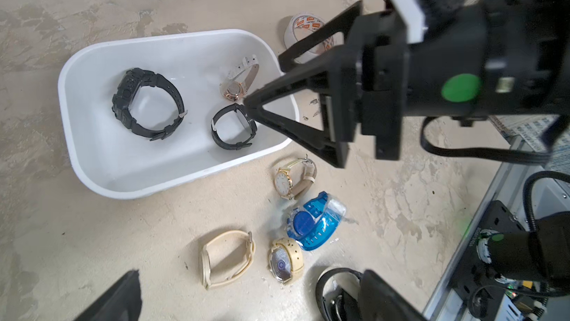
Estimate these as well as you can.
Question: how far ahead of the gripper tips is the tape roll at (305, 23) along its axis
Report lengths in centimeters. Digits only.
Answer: 41.1

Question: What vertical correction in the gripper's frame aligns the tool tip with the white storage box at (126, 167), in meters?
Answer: down: 0.055

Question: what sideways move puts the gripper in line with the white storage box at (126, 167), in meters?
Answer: left: 0.145

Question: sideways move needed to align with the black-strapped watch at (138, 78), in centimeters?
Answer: left: 13.0

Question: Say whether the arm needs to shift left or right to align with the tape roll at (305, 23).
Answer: right

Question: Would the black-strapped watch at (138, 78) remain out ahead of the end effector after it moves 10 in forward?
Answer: no

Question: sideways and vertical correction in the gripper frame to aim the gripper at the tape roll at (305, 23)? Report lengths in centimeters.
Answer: right: 9.9, up: 8.4

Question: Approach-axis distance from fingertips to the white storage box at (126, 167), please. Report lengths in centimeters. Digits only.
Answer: 17.2

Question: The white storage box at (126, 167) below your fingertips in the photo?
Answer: no

